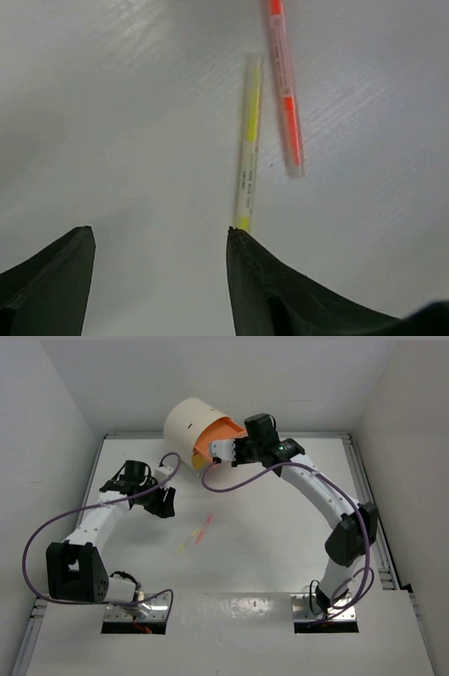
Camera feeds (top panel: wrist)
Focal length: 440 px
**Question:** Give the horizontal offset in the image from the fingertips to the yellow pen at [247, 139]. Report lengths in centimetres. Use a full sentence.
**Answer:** I need to move sideways to line up with the yellow pen at [247, 139], and the move is 5.2 centimetres to the right.

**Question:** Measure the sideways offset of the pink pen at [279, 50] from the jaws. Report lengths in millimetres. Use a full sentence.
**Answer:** The left/right displacement of the pink pen at [279, 50] relative to the tool tip is 70 millimetres to the right.

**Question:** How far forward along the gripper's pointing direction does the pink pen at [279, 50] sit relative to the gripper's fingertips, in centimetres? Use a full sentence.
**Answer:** Measured along the approach axis, the fingertips are short of the pink pen at [279, 50] by 14.6 centimetres.

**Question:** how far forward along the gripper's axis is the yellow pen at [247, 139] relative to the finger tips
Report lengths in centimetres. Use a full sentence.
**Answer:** The yellow pen at [247, 139] lies ahead of the gripper tips, along the gripper axis, by 11.4 centimetres.

